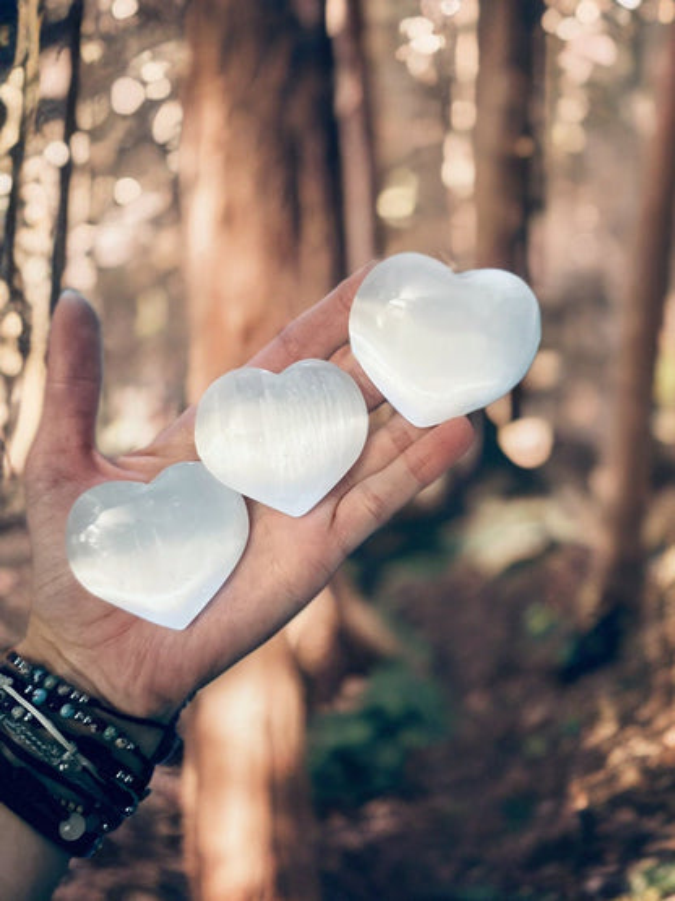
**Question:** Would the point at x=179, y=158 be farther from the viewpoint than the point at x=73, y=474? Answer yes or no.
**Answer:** Yes.

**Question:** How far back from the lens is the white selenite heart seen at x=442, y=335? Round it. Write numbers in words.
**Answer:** Seventeen inches.

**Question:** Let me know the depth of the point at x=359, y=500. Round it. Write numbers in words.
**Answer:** Seventeen inches.

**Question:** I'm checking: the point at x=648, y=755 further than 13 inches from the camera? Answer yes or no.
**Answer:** Yes.

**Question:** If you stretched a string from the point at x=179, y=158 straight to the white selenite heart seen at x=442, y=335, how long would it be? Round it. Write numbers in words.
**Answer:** Seven inches.

